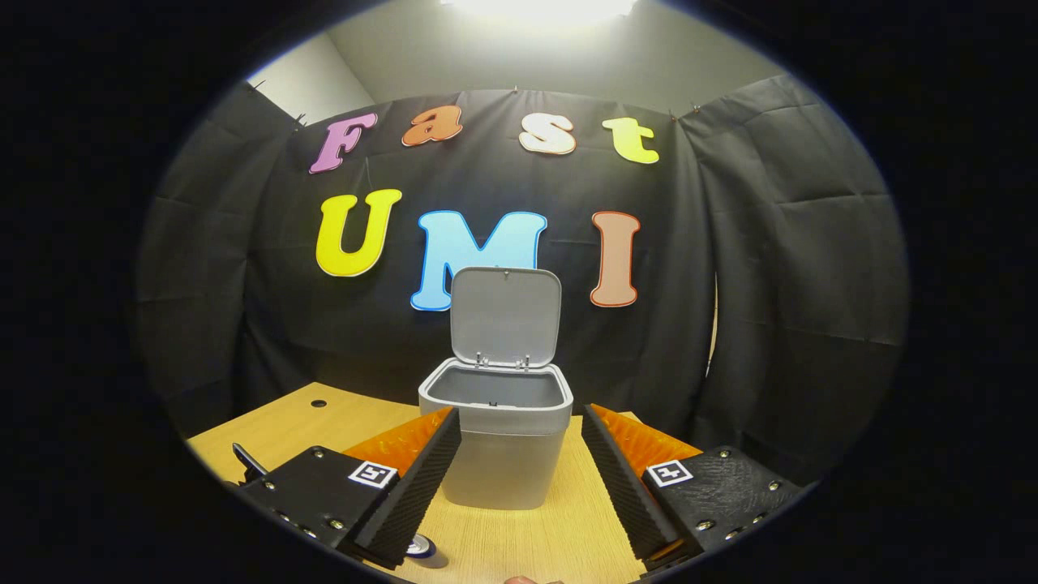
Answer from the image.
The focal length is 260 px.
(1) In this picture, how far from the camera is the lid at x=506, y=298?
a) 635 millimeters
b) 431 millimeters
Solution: b
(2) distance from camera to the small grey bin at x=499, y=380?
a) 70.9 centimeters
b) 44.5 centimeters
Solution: b
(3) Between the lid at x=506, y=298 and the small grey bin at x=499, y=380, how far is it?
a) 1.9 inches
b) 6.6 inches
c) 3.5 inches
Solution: b
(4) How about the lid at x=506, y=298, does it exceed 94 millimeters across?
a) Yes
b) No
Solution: a
